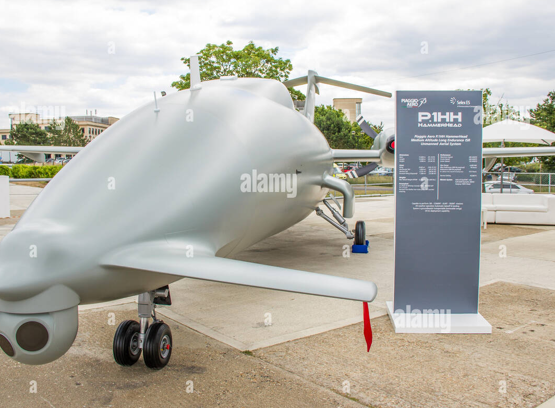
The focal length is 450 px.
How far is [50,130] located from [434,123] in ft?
258

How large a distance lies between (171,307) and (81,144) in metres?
67.7

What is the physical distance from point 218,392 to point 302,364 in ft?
2.81

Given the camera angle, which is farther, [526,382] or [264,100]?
[264,100]

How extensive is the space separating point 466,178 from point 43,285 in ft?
13.9

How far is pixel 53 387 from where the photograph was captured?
11.8ft

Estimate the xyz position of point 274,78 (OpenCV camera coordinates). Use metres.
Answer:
(-0.23, -8.34, 29.92)

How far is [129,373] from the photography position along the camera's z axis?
3.81 meters

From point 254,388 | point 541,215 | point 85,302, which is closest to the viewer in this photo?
point 85,302

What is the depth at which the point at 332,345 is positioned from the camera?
14.6 feet

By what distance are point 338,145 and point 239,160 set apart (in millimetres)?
46928

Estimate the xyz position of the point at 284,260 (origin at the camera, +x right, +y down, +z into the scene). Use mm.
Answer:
(132, 1066, 8565)

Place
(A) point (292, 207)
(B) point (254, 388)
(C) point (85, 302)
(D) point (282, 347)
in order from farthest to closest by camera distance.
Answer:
(A) point (292, 207), (D) point (282, 347), (B) point (254, 388), (C) point (85, 302)

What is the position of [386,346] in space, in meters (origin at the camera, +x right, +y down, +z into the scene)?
(1.08, 1.41, 4.47)

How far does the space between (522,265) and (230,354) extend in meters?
6.15

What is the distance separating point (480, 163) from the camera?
194 inches

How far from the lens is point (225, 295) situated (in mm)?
6385

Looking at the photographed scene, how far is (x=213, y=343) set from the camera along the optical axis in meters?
4.56

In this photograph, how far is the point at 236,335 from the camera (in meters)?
4.78

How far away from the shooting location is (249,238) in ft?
14.0

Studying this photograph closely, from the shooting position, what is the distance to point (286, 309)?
5.71m

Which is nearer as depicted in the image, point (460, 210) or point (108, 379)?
point (108, 379)

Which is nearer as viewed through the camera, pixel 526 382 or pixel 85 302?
pixel 85 302
